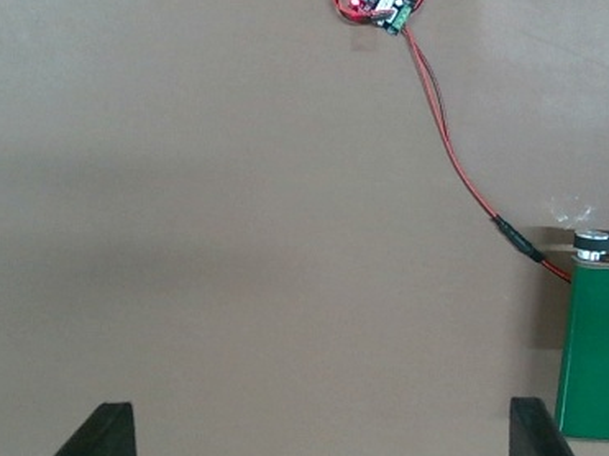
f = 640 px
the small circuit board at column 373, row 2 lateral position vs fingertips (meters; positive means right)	+0.016
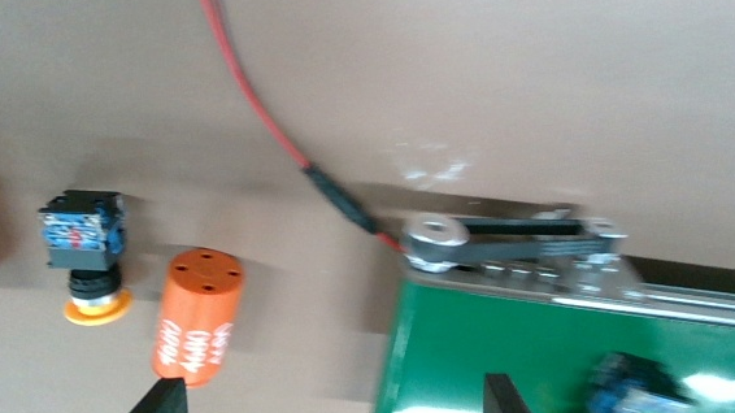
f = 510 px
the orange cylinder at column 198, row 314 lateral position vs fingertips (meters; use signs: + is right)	-0.091
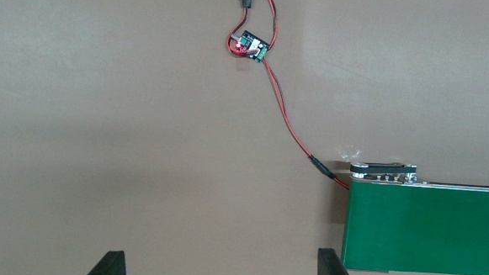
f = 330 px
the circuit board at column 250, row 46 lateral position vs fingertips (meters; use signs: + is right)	+0.020
